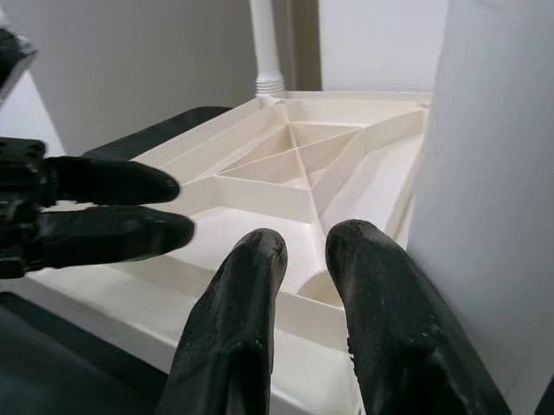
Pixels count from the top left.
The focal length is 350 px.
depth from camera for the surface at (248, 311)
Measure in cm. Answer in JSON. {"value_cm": 6.3}
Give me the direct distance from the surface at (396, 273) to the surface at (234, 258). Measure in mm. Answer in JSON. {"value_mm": 34}
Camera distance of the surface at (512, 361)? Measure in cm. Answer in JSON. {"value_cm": 7.2}
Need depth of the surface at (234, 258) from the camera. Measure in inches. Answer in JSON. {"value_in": 3.1}
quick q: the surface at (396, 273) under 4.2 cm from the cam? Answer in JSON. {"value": false}
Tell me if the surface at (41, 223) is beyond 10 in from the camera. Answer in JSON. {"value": false}
